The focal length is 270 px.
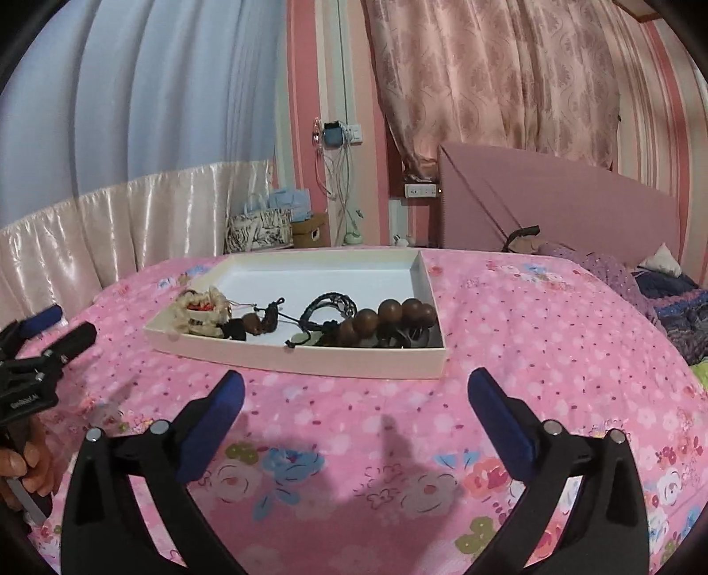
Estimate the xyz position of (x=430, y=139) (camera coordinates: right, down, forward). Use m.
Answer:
(0.344, -0.684, 1.071)

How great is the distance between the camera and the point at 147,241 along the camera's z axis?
57.6 centimetres

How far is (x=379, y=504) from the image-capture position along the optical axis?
123 mm

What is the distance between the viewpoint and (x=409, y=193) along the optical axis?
3.824ft

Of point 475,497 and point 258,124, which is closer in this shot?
point 475,497

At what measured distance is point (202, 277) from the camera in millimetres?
375

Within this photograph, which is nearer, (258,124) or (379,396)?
(379,396)

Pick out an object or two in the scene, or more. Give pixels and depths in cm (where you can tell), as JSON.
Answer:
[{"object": "dark corded pendant", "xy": [261, 322], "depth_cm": 29.7}, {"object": "brown wooden beads", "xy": [390, 314], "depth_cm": 20.9}, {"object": "black braided bracelet", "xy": [329, 301]}]

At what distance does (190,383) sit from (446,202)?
43.86 inches

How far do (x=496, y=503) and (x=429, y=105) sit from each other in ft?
4.291

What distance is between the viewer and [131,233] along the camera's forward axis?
0.513m

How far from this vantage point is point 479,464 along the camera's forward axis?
137 mm

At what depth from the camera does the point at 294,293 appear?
377mm

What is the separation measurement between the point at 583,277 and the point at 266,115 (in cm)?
135.5

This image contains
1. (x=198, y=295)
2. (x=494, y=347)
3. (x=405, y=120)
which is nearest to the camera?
(x=494, y=347)

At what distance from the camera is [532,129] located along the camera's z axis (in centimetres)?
94.0

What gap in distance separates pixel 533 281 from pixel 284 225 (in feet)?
2.712

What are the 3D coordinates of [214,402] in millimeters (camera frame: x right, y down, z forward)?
(-47, 37, 77)
